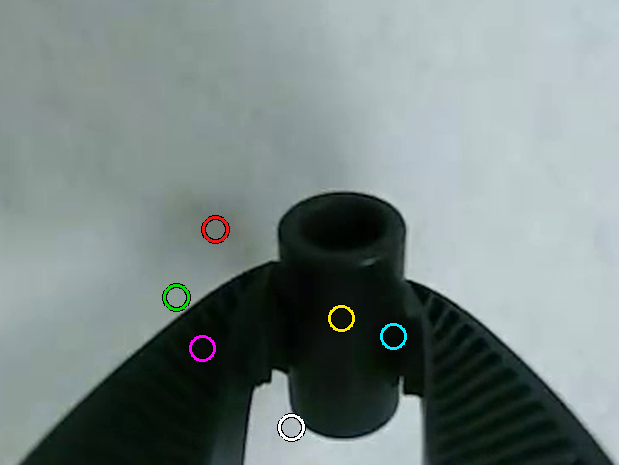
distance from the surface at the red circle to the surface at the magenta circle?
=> Close to 0.04 m.
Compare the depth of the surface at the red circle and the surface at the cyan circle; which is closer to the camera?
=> The closer one is the surface at the cyan circle.
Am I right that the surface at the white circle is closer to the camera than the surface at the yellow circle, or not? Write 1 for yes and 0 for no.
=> 0
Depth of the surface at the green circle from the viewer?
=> It's about 0.16 m away.
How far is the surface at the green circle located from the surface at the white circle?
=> About 0.04 m.
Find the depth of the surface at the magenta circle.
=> The surface at the magenta circle sits about 0.11 m away.
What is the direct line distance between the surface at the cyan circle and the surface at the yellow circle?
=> It's about 0.01 m.
